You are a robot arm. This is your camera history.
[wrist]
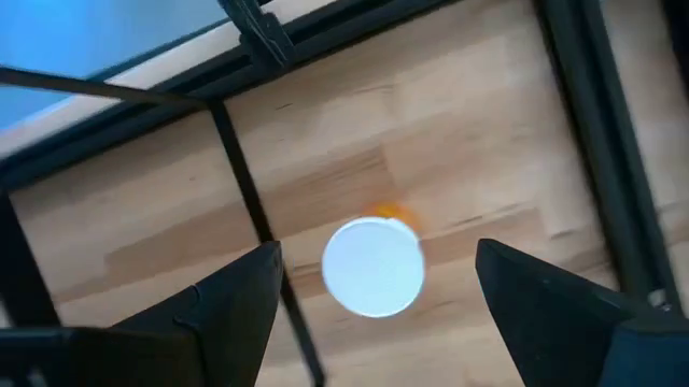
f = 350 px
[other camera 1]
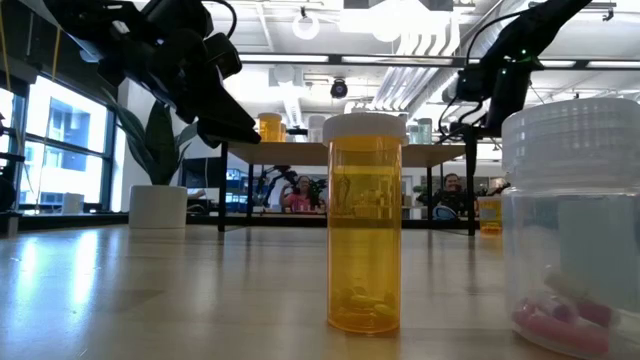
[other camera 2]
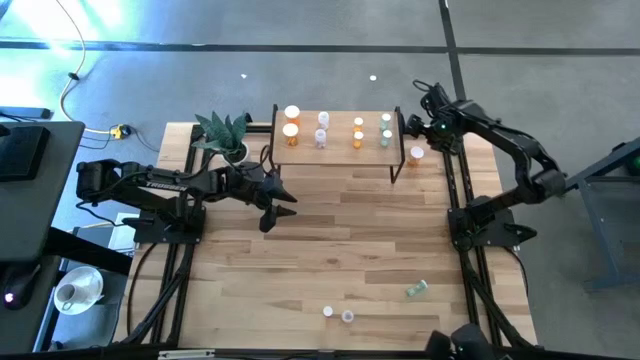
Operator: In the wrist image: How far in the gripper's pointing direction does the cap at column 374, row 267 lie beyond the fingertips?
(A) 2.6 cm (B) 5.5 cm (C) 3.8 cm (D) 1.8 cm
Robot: (C)
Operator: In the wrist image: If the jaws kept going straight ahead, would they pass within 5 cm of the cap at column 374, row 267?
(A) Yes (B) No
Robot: (A)
